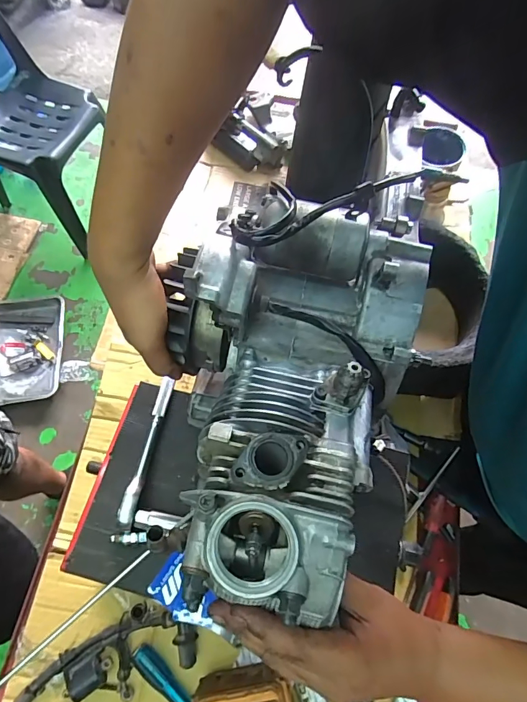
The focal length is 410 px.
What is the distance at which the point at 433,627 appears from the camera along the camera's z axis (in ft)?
1.01

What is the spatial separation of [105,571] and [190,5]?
490 millimetres

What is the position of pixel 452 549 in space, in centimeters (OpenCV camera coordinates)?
(28.4, 29.9, 61.9)

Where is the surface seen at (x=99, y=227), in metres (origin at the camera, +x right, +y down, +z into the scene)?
(-0.119, -0.090, 0.295)

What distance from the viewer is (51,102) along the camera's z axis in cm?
129.8

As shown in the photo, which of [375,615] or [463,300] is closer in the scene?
[375,615]

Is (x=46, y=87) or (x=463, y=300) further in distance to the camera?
(x=46, y=87)

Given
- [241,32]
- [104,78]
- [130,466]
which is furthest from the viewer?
[104,78]

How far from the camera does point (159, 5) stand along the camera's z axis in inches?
8.89

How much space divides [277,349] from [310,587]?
0.581 ft

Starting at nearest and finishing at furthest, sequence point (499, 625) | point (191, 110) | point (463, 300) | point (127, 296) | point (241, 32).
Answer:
point (241, 32) → point (191, 110) → point (127, 296) → point (463, 300) → point (499, 625)

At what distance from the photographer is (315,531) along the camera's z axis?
0.831 feet

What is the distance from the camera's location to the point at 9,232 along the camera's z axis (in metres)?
1.57

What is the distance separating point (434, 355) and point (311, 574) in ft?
1.39

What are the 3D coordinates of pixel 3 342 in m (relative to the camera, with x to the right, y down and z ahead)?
(-0.900, -0.029, 1.390)

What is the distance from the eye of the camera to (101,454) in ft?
2.09

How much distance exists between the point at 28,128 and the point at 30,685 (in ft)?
4.77

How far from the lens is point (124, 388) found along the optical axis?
663 mm

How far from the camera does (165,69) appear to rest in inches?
9.91

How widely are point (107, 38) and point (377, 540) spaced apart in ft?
8.83

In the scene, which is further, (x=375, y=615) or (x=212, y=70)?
(x=375, y=615)

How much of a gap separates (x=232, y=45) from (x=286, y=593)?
332mm

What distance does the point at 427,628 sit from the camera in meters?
0.30
